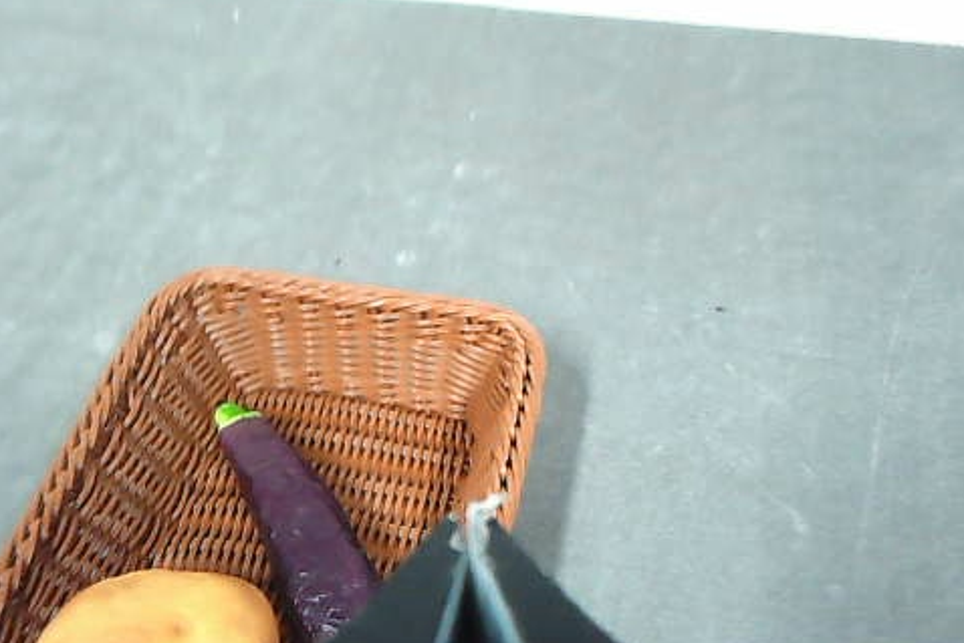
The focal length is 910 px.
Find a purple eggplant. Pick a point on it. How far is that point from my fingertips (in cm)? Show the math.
Where the fingertips would meet: at (479, 535), depth ≈ 13.4 cm
Purple eggplant: at (297, 521), depth ≈ 37.5 cm
Ahead = object depth - fingertip depth = 37.5 - 13.4 = 24.1 cm
Right of the fingertips ≈ -7.5 cm
Down from the fingertips ≈ 4.1 cm
Straight-line distance = √(ahead² + right² + down²) = √(24.1² + (-7.5)² + 4.1²) = 25.6 cm
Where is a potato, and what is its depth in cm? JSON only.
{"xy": [156, 637], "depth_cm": 32.4}
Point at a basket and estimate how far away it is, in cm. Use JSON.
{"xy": [366, 353], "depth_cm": 44.7}
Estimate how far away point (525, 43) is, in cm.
66.6
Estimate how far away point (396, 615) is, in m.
0.096
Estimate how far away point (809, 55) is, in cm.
64.9
